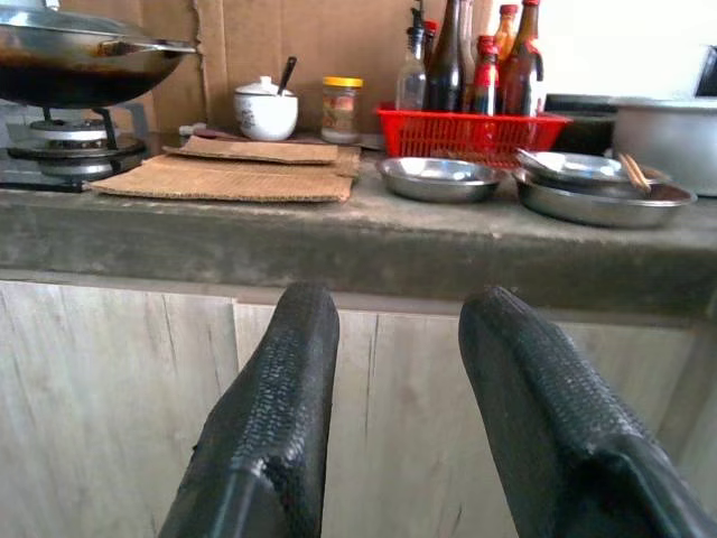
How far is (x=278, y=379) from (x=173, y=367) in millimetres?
506

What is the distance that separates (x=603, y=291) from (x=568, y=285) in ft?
0.114

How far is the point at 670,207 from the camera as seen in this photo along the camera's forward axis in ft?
1.418

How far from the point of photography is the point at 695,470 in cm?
48.9

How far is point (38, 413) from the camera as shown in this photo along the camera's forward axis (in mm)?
568

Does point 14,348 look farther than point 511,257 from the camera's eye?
Yes

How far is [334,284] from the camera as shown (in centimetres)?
45.6

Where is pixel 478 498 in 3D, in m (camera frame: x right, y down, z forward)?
(0.146, 0.288, 0.558)

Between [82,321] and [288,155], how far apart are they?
0.359m

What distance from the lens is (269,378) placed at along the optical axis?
2.53 inches

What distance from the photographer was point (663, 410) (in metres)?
0.490

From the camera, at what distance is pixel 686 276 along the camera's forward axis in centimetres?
42.8

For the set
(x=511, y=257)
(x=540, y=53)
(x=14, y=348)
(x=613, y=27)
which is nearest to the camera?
(x=511, y=257)

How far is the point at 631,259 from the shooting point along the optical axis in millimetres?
426

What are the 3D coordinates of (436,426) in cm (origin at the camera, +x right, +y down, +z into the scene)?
(8.7, 18.5, 51.8)

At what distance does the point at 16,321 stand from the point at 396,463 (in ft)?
1.533

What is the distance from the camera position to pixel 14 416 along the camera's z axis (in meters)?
0.574

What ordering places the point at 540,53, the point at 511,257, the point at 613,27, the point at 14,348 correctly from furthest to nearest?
the point at 613,27 > the point at 540,53 > the point at 14,348 > the point at 511,257

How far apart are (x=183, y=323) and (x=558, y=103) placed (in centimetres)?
80.5

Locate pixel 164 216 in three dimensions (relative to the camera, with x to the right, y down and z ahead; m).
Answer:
(-0.191, -0.046, 0.442)

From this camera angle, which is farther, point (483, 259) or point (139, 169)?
point (139, 169)

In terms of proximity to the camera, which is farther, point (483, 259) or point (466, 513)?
point (466, 513)

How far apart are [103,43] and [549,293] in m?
0.595
